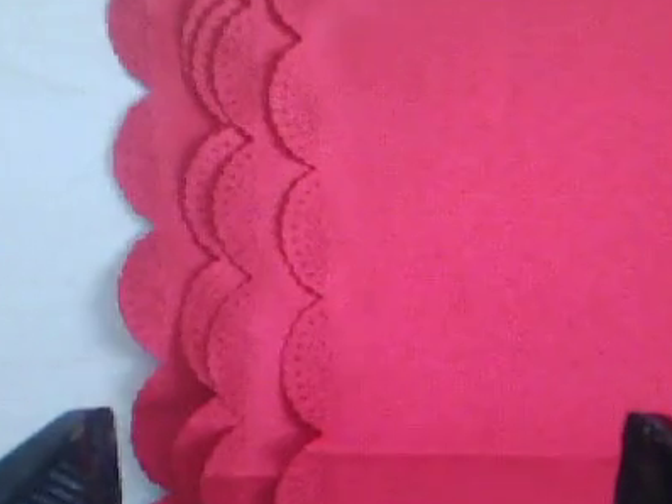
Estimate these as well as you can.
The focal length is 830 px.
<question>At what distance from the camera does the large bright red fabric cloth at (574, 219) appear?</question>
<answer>22.8 cm</answer>
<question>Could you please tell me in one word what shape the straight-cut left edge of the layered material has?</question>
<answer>Scalloped</answer>
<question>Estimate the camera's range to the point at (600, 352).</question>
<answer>22.9 cm</answer>
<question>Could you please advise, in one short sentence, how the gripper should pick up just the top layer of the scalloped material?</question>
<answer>Pinch the top layer gently at its edge and lift slowly so the layers beneath stay put.</answer>
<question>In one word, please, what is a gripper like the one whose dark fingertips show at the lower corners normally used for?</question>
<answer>Grasping</answer>
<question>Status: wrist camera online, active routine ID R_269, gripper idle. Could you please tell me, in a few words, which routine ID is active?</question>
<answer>Routine ID R_269</answer>
